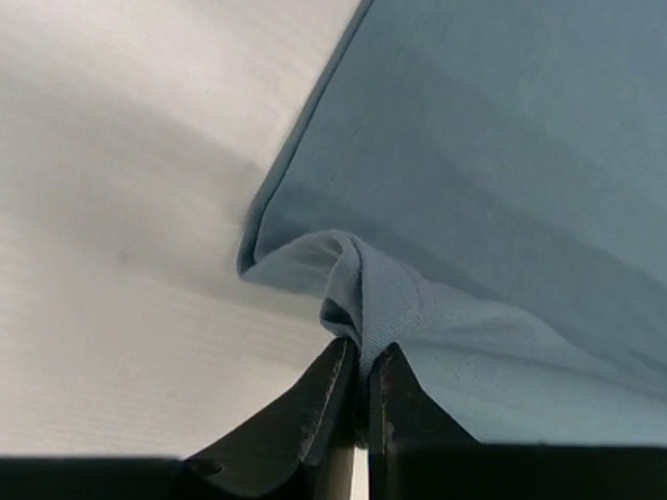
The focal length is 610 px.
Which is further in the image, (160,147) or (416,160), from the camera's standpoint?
(416,160)

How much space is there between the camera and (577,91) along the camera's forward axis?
0.234 m

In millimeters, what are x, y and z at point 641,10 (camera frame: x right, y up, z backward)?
(119, 93, -231)

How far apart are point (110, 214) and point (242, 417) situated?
0.092 meters

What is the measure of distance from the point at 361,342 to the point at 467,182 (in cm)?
10.4

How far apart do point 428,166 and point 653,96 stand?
11.1 centimetres

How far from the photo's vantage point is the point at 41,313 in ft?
0.620

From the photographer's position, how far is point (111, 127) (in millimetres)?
177

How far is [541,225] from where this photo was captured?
253mm

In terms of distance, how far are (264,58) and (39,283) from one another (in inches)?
3.68

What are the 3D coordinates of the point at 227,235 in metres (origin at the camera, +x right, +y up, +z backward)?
(-0.034, 0.005, -0.202)

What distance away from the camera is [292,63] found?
0.622ft

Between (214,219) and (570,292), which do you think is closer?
(214,219)

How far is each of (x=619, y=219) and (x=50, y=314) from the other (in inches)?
9.20

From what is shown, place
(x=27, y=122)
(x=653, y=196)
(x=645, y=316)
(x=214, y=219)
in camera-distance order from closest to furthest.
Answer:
(x=27, y=122) < (x=214, y=219) < (x=653, y=196) < (x=645, y=316)

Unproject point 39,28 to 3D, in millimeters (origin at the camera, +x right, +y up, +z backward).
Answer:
(-74, 55, -163)

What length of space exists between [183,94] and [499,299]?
152 mm

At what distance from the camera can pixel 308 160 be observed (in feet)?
0.661

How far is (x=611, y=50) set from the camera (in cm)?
23.3

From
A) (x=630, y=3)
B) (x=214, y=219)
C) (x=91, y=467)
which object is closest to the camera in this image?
(x=91, y=467)

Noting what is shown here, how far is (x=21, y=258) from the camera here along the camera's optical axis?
0.594 feet

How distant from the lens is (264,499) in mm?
59

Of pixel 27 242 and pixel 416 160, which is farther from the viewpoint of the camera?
pixel 416 160
